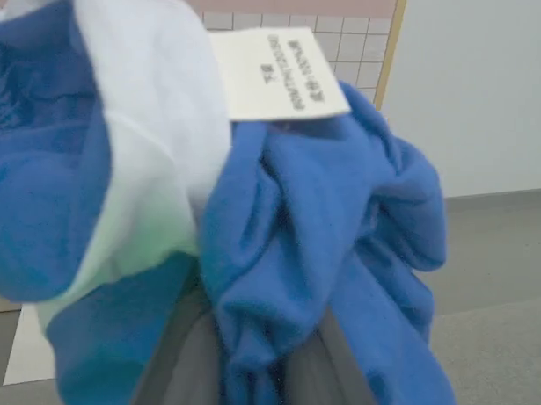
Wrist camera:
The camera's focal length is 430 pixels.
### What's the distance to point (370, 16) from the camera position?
0.751 meters or so.

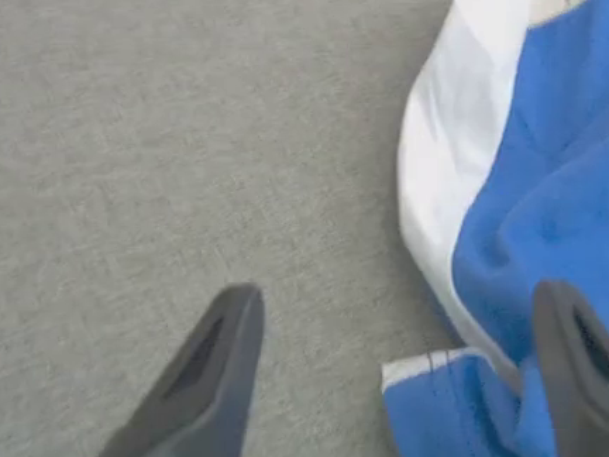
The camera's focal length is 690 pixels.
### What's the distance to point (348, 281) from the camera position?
0.206 meters or so.

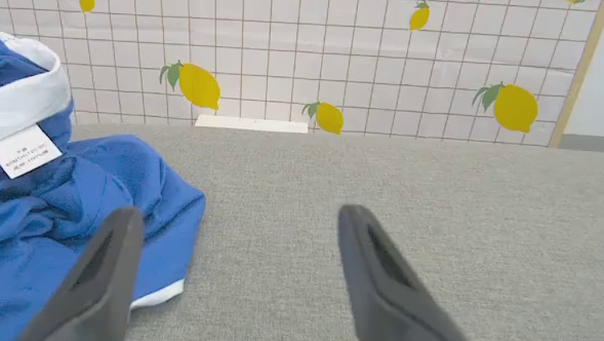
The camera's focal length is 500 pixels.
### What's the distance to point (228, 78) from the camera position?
0.936 meters or so.

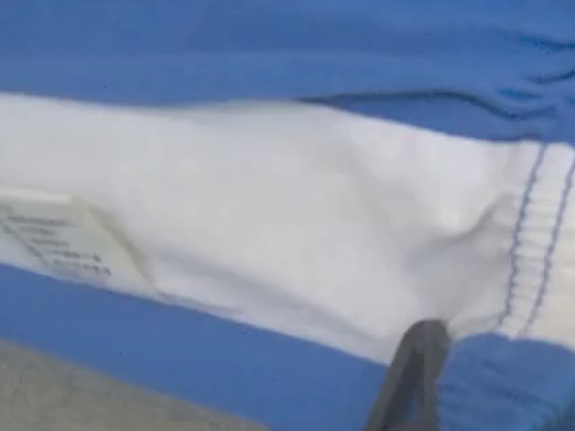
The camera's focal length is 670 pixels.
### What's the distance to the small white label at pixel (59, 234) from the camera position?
0.153 meters or so.

